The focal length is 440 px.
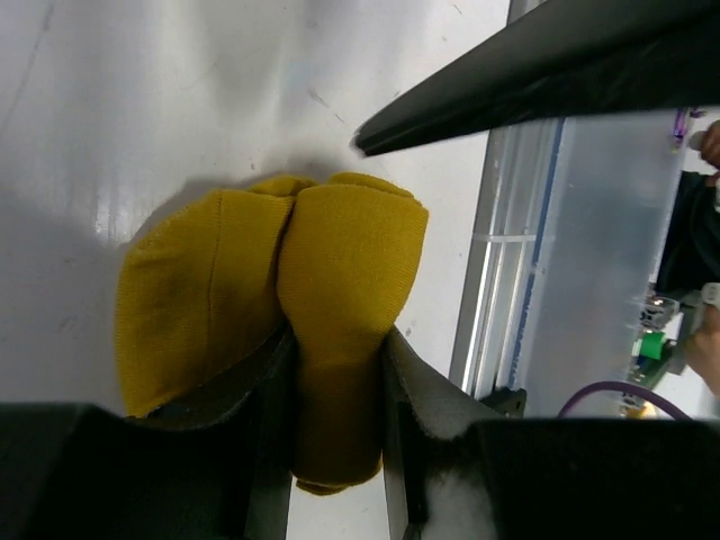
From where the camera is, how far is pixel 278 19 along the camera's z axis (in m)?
0.126

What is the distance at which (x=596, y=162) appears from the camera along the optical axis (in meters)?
0.346

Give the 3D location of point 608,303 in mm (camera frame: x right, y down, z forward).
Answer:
(270, 33, 472)

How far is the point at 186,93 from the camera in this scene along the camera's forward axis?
11.2 centimetres

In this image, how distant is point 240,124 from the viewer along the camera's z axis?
0.408ft

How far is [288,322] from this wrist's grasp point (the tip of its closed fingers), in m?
0.024

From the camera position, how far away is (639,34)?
6.2 centimetres

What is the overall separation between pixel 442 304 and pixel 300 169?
11.5cm

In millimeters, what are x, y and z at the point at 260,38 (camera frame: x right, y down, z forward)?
(-28, -66, 123)

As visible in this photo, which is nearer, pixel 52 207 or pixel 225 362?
pixel 52 207

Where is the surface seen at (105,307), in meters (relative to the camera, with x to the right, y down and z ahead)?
(-0.063, 0.009, 0.108)

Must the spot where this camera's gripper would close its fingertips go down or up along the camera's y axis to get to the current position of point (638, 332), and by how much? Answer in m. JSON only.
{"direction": "down", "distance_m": 0.070}

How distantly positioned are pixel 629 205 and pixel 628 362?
0.965 ft

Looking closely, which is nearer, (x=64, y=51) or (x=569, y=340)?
(x=64, y=51)

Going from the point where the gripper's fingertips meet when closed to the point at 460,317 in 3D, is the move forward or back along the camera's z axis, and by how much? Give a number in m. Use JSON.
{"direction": "forward", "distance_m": 0.095}

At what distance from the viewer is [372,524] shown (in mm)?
223

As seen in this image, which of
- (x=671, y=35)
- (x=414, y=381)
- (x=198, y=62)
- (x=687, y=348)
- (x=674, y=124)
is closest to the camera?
(x=671, y=35)

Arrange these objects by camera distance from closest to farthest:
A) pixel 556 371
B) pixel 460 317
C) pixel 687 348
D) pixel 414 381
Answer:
pixel 414 381, pixel 460 317, pixel 556 371, pixel 687 348

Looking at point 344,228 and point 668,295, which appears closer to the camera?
point 344,228

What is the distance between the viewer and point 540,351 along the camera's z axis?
0.343 metres

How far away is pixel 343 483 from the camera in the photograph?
0.117 m

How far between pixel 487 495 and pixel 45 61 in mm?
111

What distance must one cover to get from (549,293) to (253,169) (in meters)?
0.268

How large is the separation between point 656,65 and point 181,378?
115mm

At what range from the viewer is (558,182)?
11.38 inches

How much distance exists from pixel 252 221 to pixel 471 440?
0.094 m

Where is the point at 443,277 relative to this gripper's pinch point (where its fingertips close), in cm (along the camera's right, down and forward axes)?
(4.9, -1.5, 7.3)
